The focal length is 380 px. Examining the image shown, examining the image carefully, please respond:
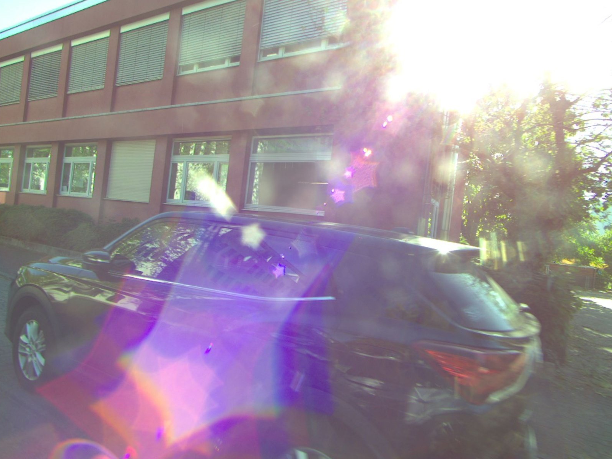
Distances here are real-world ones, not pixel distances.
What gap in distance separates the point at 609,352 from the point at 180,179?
11.5 m

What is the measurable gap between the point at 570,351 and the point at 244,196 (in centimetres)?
761

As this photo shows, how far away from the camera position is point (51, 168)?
14.2 m

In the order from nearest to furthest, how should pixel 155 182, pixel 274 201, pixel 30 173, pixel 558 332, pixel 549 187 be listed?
pixel 558 332, pixel 549 187, pixel 274 201, pixel 155 182, pixel 30 173

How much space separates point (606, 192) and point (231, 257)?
939cm

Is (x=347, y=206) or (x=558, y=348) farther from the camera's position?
(x=347, y=206)

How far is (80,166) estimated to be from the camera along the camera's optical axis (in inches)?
588

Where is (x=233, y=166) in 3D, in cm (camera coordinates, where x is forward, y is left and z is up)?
(982, 189, 158)

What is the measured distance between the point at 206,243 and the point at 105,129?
12.1 metres

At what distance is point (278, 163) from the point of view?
9458 millimetres

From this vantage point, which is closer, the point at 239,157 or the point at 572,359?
the point at 572,359

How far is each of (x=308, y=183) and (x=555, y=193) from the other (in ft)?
16.7

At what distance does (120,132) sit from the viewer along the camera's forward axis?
1196 cm

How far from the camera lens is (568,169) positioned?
7.81 m

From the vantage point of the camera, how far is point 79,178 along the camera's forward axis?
48.9 ft

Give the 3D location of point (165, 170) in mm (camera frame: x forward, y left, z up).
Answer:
(11175, 4186, 1700)

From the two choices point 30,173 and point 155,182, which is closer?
point 155,182

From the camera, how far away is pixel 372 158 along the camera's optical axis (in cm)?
802

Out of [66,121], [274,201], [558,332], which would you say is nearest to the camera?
[558,332]

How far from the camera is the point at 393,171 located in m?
8.85

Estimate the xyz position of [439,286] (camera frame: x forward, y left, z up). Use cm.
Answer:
(166, -58, -24)

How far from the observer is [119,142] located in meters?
12.6

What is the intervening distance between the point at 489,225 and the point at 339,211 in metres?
6.39
